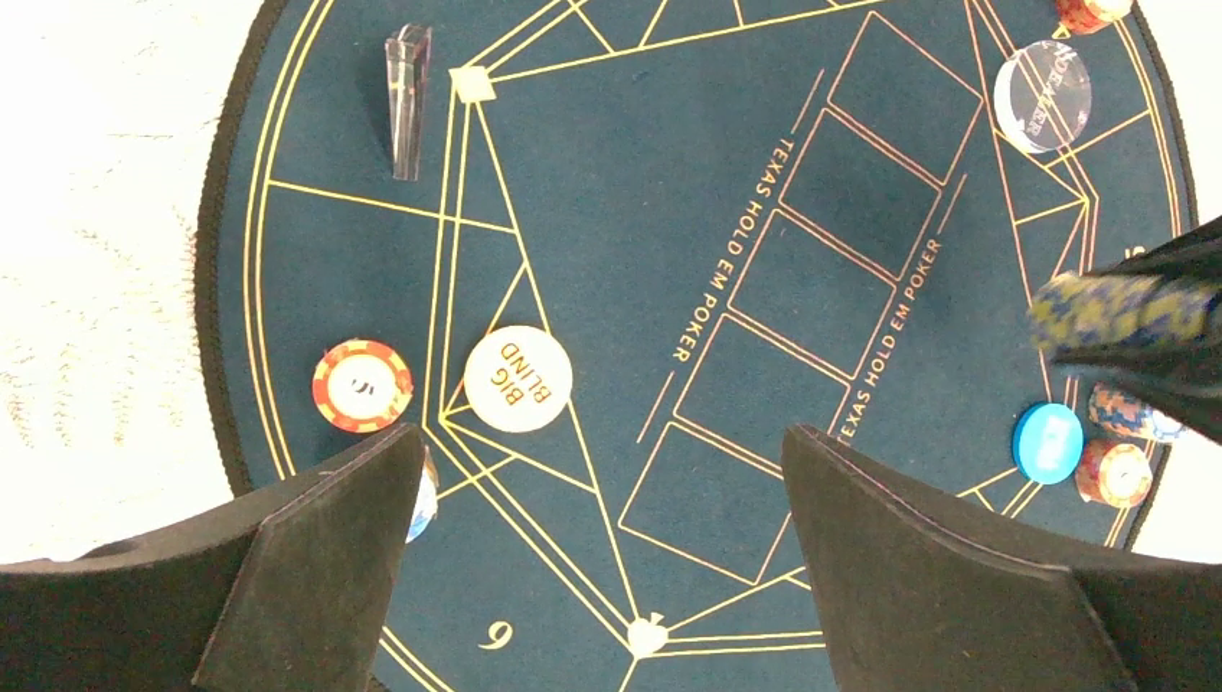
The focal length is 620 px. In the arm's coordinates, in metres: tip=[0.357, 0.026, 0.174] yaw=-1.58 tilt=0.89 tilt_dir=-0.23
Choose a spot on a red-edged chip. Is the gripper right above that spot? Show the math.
Red-edged chip: pixel (362, 375)
Spot straight below the gripper: (528, 389)
Error right in the image ≈ -0.073 m
Error up in the image ≈ 0.007 m
Image right, in the arm's axes = (cos(yaw), sin(yaw)) = (cos(-1.58), sin(-1.58)) = (-0.009, -1.000)
Image up, in the arm's axes = (-sin(yaw), cos(yaw)) = (1.000, -0.009)
Move = error right * image right + error up * image up = -0.073 * (-0.009, -1.000) + 0.007 * (1.000, -0.009) = (0.008, 0.073) m
Goal = tip + move = (0.357, 0.026) + (0.008, 0.073) = (0.365, 0.099) m
Length of the move = sqrt(0.008^2 + 0.073^2) = 0.073 m
Lined up (within 0.02 m)? 0.073 >= 0.02, so no
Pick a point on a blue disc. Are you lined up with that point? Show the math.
Blue disc: pixel (1049, 440)
Spot straight below the gripper: (528, 389)
Error right in the image ≈ 0.320 m
Error up in the image ≈ -0.038 m
Image right, in the arm's axes = (cos(yaw), sin(yaw)) = (cos(-1.58), sin(-1.58)) = (-0.009, -1.000)
Image up, in the arm's axes = (-sin(yaw), cos(yaw)) = (1.000, -0.009)
Move = error right * image right + error up * image up = 0.320 * (-0.009, -1.000) + (-0.038) * (1.000, -0.009) = (-0.041, -0.320) m
Goal = tip + move = (0.357, 0.026) + (-0.041, -0.320) = (0.316, -0.294) m
Length of the move = sqrt((-0.041)^2 + (-0.320)^2) = 0.323 m
Lined up (within 0.02 m)? 0.323 >= 0.02, so no
